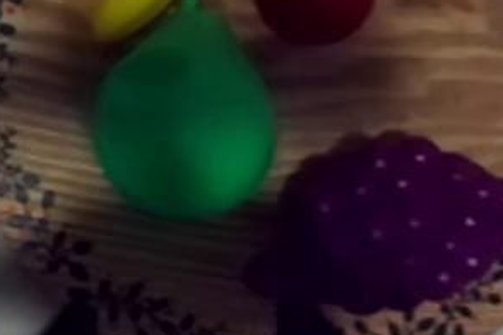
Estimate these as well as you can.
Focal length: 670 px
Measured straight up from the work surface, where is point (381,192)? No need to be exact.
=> around 4 cm
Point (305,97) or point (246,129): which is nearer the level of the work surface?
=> point (305,97)
